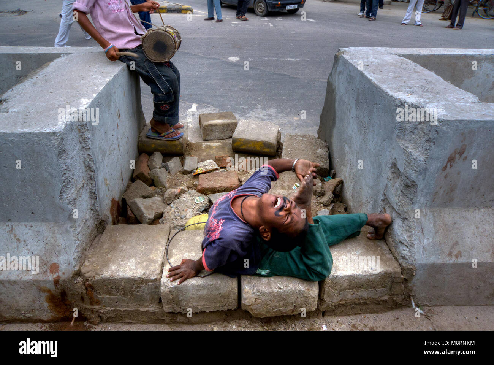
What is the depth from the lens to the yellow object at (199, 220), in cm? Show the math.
Opposite edges: (185, 229), (208, 214)
Real size parallel to the image plane ~ 22.3 cm
Apparent size = sqrt((208 - 185)**2 + (229 - 214)**2) = 27 px
Focal length ~ 380 px
Depth = focal length * real size / apparent size = 380 * 22.3 / 27 = 313.9 cm
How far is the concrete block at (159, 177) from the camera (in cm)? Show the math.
Opposite edges: (158, 168), (158, 187)
Real size parallel to the image plane ~ 19.7 cm
Apparent size = 187 - 168 = 19 px
Depth = focal length * real size / apparent size = 380 * 19.7 / 19 = 394.0 cm
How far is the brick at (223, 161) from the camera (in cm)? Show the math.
Opposite edges: (214, 161), (229, 161)
Real size parallel to the image plane ~ 16.4 cm
Apparent size = 229 - 214 = 15 px
Depth = focal length * real size / apparent size = 380 * 16.4 / 15 = 415.5 cm
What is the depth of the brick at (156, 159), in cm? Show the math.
Opposite edges: (155, 151), (155, 168)
Real size parallel to the image plane ~ 17.9 cm
Apparent size = 168 - 151 = 17 px
Depth = focal length * real size / apparent size = 380 * 17.9 / 17 = 400.1 cm
